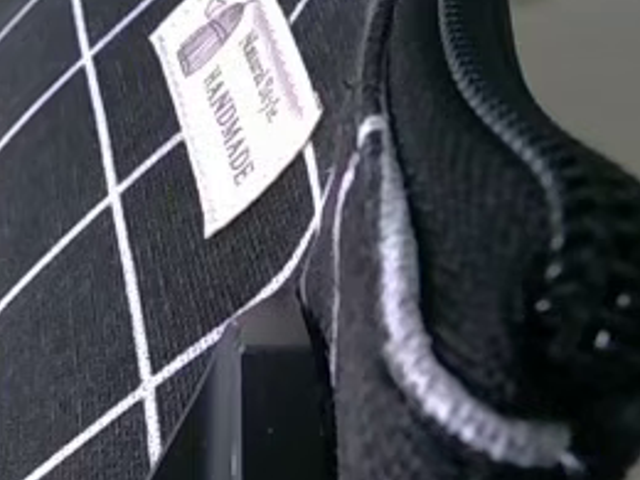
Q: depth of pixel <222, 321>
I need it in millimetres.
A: 127
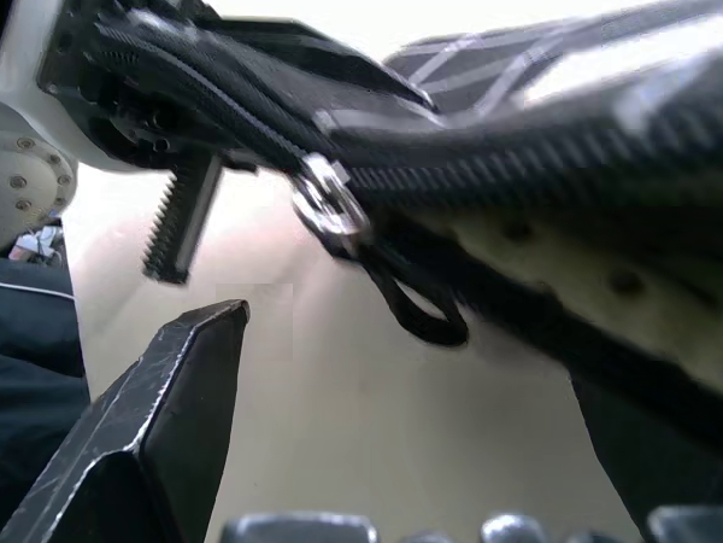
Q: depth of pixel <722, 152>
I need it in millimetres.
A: 46
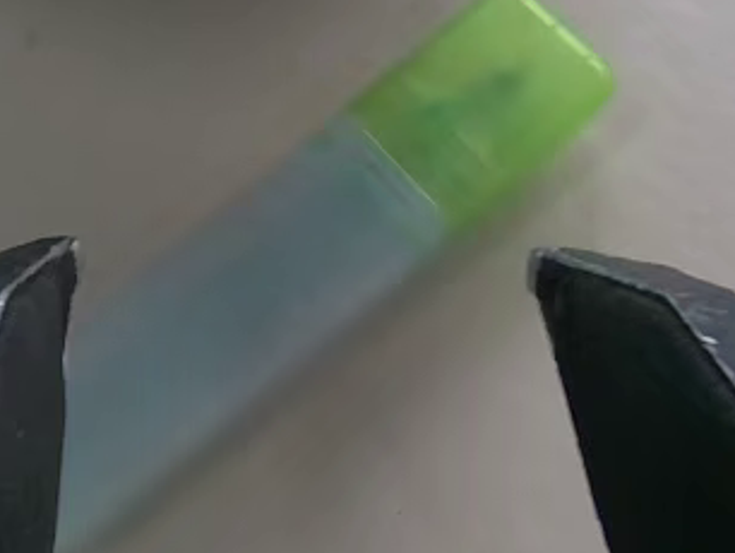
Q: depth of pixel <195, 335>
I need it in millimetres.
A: 145
